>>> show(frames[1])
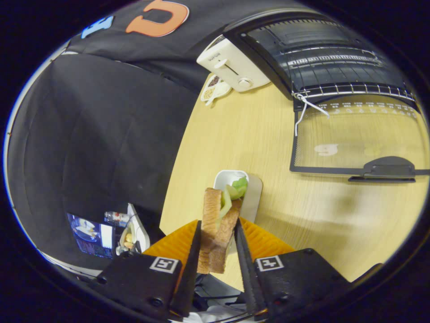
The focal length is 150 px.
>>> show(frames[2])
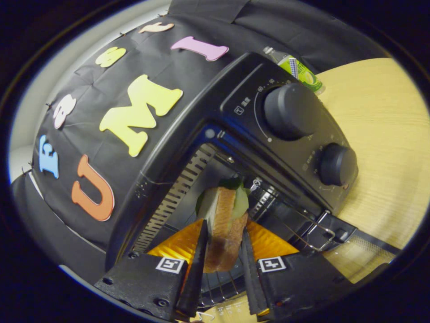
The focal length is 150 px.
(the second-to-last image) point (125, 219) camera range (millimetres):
659
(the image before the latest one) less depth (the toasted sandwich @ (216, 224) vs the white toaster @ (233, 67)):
toasted sandwich
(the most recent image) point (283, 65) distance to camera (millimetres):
236
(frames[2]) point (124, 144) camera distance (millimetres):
515
